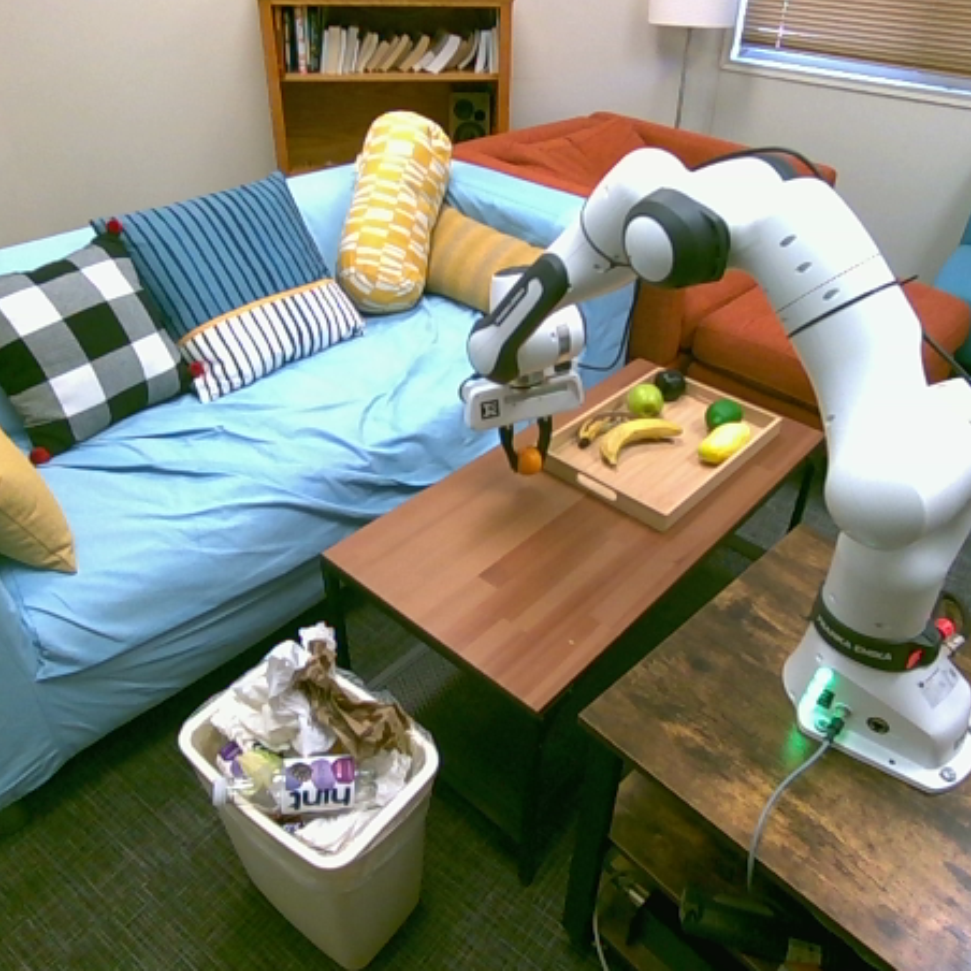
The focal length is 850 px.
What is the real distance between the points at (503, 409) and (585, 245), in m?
0.40
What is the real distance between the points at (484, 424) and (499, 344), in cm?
23.5
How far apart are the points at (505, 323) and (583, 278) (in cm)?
14.0
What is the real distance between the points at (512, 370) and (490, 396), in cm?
17.8
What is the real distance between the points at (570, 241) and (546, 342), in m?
0.19
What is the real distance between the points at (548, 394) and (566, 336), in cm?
18.4
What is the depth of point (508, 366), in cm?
117.8
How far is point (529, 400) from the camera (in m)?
1.38
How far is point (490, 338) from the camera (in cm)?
117.5
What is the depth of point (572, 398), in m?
1.41
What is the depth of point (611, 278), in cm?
104.4
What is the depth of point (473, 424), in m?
1.37
